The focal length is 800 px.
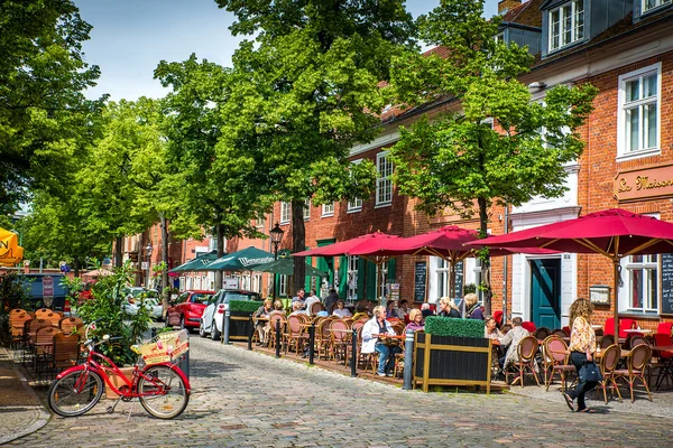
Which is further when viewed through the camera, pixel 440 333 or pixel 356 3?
pixel 356 3

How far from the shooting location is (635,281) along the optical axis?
1872cm

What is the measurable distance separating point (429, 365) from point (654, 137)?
9.00 metres

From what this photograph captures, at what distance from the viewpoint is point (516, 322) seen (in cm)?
1452

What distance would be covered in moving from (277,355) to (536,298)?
25.5 feet

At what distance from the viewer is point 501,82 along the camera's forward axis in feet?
57.1

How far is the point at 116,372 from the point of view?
9.68 meters

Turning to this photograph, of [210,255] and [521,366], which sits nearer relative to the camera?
[521,366]

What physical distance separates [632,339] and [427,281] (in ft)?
42.6

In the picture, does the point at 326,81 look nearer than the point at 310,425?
No

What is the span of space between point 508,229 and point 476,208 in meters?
1.29

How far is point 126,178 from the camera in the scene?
45375 mm

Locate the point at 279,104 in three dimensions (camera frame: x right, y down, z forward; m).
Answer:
(-1.76, -3.71, 24.83)

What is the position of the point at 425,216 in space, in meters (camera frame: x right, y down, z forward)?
(3.00, -0.24, 26.83)

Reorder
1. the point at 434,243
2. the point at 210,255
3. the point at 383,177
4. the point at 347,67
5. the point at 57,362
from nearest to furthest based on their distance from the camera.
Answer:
1. the point at 57,362
2. the point at 434,243
3. the point at 347,67
4. the point at 383,177
5. the point at 210,255

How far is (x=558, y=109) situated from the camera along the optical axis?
17250 mm

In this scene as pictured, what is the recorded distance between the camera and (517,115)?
56.0 ft

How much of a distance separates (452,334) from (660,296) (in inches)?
271

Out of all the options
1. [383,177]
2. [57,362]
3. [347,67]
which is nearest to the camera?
[57,362]

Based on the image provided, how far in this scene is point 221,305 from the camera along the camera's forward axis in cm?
2441

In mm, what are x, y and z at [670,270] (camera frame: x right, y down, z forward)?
(7305, 1019, 17484)

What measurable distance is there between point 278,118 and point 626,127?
1032 centimetres

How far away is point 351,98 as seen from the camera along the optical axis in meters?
25.2
